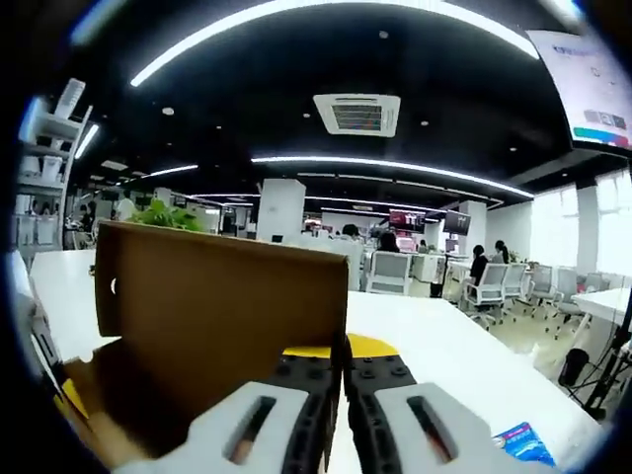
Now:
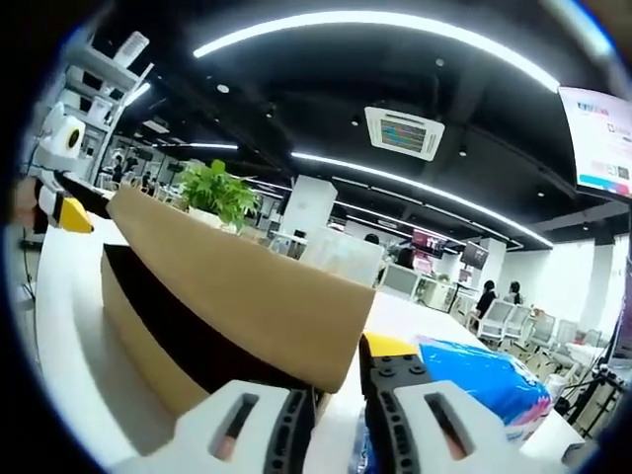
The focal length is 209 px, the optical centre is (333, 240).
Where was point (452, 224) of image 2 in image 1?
[428, 194]
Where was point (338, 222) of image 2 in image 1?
[313, 216]
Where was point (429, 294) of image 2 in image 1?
[419, 267]
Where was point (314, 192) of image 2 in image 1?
[282, 192]
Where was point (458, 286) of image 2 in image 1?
[447, 256]
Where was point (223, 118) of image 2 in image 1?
[176, 141]
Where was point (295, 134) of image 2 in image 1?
[251, 140]
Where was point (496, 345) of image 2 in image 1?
[498, 307]
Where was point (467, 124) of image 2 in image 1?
[423, 92]
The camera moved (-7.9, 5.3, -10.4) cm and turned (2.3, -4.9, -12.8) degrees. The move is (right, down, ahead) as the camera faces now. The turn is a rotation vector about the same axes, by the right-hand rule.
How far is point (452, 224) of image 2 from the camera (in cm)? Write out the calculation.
Match in image 1: (428, 194)
Lens distortion: too large to triangulate
Estimated depth ≈ 491.1 cm
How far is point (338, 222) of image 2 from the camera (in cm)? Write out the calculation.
Match in image 1: (313, 216)
Lens distortion: small
Corrected for the turn = (313, 216) rotated by (-2.3, 4.9, 12.8) degrees = (336, 223)
Shift in x = 336 - 338 = -2 px, too small to triangulate
Estimated depth ≈ 530.4 cm
